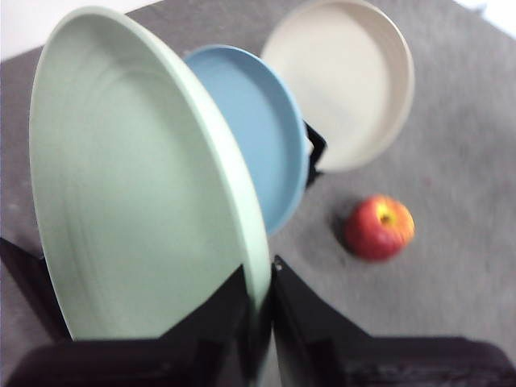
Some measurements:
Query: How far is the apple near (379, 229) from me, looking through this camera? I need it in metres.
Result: About 0.390 metres.
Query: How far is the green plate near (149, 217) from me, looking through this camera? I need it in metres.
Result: About 0.173 metres.
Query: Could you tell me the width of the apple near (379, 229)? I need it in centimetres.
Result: Something like 7.8 centimetres.
